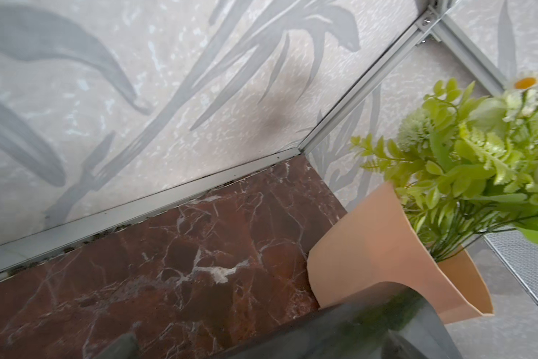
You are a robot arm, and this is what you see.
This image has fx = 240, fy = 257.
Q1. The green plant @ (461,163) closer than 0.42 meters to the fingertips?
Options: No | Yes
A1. Yes

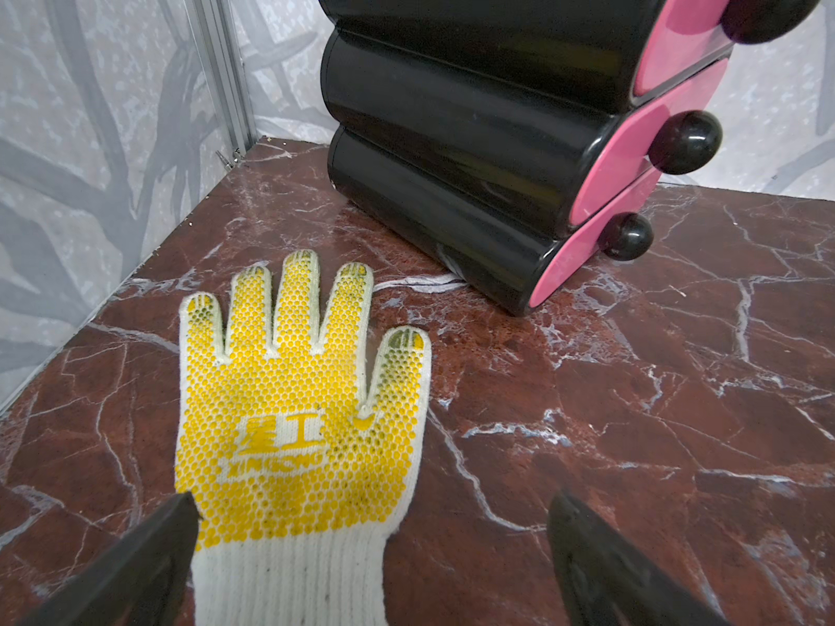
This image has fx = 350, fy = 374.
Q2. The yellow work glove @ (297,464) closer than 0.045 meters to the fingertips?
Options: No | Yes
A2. No

